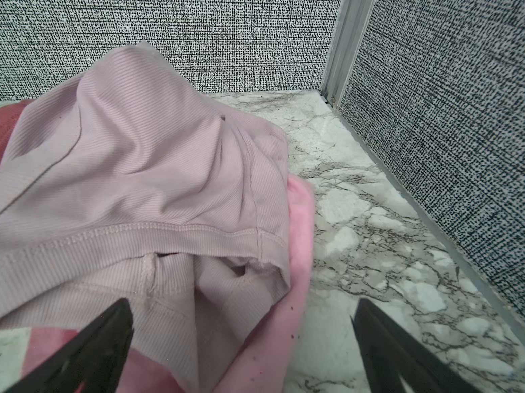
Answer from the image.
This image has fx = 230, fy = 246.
### Relative to the finely ribbed pale cloth at [132, 198], is the pale dusty-pink cloth at [255, 372] on the left or the right in the image? Answer in JSON.
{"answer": "right"}

### In the frame, which way do you look from the finely ribbed pale cloth at [132, 198] to find the pale dusty-pink cloth at [255, 372]: down or up? Answer in JSON.
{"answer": "down"}

